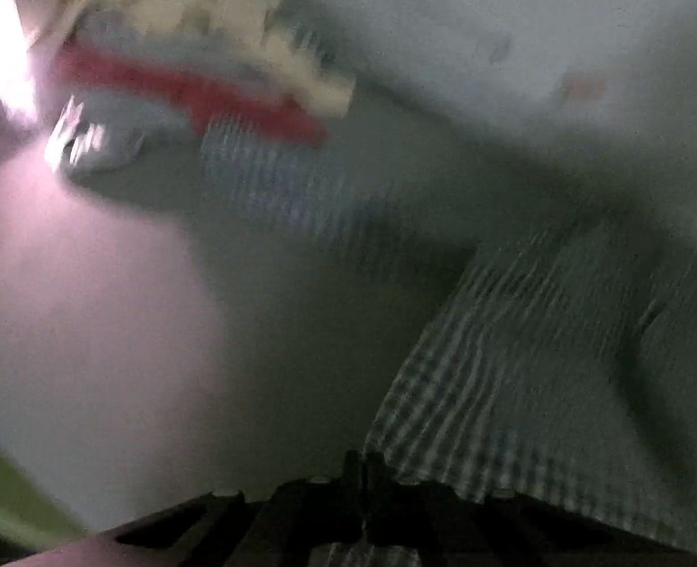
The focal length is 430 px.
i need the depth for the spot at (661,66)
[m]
approximately 0.401 metres
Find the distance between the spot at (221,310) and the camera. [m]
approximately 0.367 metres
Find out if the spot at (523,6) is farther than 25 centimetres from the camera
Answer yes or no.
yes
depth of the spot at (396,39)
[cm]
approximately 60.5 centimetres
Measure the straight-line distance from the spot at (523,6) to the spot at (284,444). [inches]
approximately 23.9 inches
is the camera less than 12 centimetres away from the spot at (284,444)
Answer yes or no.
no
